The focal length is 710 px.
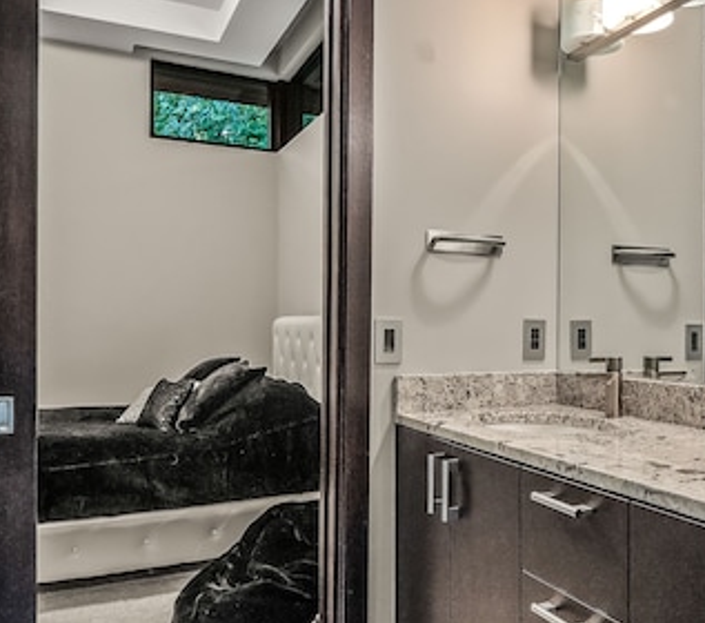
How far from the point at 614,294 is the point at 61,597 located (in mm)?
2455

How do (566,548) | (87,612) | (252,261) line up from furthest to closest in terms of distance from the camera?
(252,261), (87,612), (566,548)

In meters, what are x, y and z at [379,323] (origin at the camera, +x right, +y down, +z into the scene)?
(0.08, 0.03, 1.97)

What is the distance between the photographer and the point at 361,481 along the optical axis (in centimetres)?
198

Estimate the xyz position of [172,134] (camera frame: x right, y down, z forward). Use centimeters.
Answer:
(-125, -124, 492)

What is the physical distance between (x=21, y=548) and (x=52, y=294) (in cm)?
313

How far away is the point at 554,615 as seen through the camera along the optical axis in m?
1.39

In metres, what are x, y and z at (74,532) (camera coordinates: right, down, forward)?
(-1.12, 0.89, 2.99)

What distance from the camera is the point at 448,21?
204 centimetres

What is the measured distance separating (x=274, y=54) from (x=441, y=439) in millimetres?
3846

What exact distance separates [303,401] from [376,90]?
1811 mm

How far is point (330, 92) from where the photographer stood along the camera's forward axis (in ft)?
6.46

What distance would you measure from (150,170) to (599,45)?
346cm

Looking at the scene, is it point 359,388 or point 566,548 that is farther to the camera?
point 359,388

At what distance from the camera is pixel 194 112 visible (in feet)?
16.5

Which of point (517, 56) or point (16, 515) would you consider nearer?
point (16, 515)

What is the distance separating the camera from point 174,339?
4.92 meters

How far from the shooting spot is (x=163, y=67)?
4.90 m

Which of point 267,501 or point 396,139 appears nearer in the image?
point 396,139

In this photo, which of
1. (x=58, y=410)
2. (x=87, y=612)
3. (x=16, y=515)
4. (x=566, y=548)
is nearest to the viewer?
(x=566, y=548)

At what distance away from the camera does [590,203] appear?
7.17 feet

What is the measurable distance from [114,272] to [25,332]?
319cm

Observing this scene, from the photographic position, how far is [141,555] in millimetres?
3113
